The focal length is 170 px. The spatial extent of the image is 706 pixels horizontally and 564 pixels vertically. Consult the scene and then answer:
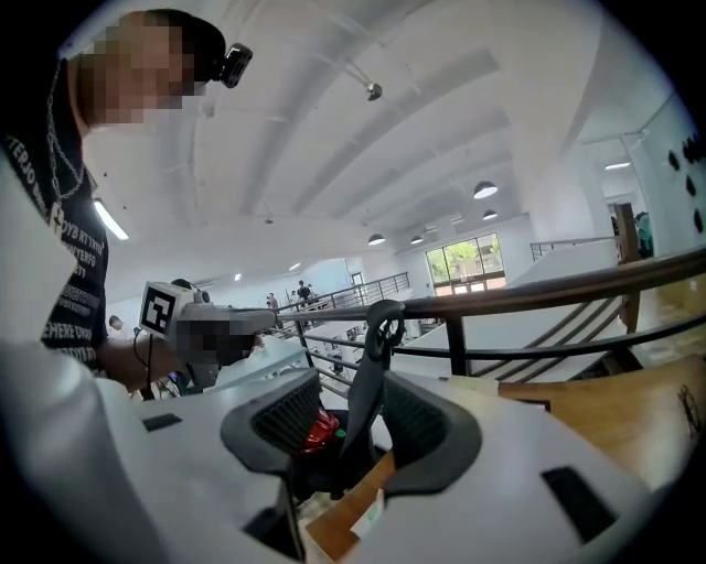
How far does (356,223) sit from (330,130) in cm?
360.0

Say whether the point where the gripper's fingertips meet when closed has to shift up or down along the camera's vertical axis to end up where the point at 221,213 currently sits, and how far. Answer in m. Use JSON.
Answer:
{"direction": "up", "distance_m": 1.689}

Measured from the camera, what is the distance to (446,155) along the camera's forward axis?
2.959m

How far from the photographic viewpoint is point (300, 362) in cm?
119.3

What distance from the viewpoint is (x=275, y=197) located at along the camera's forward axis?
3.544m

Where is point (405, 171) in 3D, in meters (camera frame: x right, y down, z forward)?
(1.251, -2.754, 3.469)

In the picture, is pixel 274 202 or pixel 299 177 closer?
pixel 299 177

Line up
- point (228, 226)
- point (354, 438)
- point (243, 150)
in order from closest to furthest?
point (354, 438), point (243, 150), point (228, 226)

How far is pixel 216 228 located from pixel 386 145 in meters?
4.258

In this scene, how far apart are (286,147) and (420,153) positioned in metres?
2.897

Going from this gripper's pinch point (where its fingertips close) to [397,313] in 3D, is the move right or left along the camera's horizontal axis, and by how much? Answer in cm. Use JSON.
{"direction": "right", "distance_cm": 14.1}

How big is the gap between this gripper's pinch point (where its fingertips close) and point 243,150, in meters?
3.278

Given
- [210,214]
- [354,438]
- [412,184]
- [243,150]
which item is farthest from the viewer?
[412,184]

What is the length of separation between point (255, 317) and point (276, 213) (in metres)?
4.904

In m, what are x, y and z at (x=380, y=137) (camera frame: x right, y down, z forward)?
(0.469, -2.639, 2.367)

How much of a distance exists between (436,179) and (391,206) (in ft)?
5.510

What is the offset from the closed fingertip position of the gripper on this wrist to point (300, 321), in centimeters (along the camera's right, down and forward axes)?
(-47.8, 28.1, 135.2)

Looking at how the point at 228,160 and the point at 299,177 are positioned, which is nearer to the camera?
the point at 228,160

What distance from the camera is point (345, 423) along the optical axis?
2.307 ft

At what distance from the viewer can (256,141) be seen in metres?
1.845

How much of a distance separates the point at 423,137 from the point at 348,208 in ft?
9.505

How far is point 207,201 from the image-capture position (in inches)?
96.54

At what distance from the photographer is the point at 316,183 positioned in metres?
3.554

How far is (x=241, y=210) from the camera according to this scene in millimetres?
3348

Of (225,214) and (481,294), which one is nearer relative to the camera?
(481,294)

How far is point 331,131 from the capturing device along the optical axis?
219.3cm

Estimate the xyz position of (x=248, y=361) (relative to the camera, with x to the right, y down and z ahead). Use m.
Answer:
(-0.834, 0.615, 1.122)
